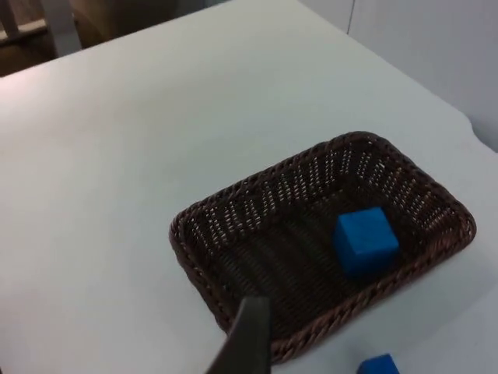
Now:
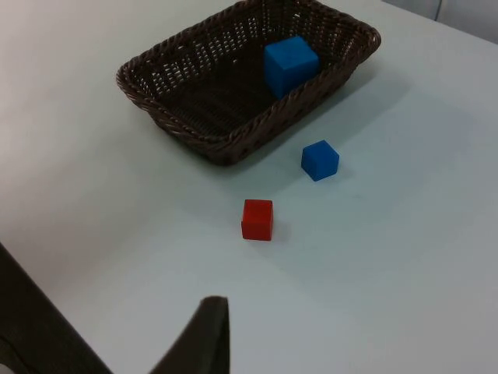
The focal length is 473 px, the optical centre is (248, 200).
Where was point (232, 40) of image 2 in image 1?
[303, 183]
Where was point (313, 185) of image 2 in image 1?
out of view
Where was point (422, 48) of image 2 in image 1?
out of view
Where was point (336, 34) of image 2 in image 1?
[423, 202]
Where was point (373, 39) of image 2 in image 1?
[466, 228]
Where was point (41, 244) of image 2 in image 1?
out of view
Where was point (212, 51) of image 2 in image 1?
[280, 195]
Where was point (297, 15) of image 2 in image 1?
[382, 165]
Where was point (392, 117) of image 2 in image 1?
[473, 319]
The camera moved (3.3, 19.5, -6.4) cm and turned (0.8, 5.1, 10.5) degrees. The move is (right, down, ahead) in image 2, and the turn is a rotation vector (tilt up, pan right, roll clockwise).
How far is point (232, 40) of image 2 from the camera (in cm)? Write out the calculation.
In image 1: (303, 183)
Lens distortion: small
With the camera's turn undone = (303, 183) rotated by (-0.8, -5.1, -10.5) degrees = (257, 184)
Parallax in y = 184 - 40 = 144 px
Pixels from centre = 184 - 200 = -16 px
Depth = (focal length * move down - pixels from centre * move ahead) / parallax = (473 * 19.5 - (-16) * (-6.4)) / 144 = (9223.5 - 102.4) / 144 = 9121.1 / 144 = 63.3 cm
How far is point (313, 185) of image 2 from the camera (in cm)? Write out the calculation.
In image 1: out of view, so can't triangulate
Depth by eye: about 51.9 cm
